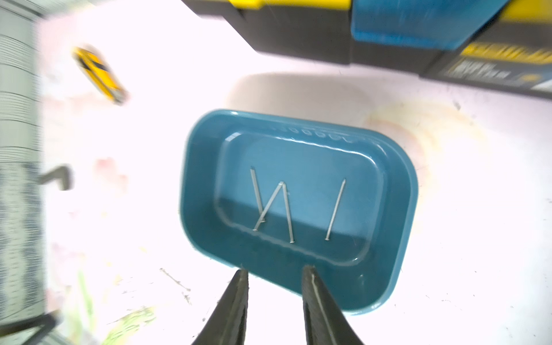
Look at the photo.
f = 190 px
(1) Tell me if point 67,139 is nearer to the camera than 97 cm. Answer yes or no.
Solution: yes
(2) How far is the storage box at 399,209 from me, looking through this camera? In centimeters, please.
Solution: 17.5 cm
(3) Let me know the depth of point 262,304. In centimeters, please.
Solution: 28.6 cm
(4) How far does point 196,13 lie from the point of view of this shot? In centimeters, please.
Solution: 16.9 cm
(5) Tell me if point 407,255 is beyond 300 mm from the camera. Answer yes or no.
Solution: no
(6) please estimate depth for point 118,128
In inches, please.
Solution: 14.8 in
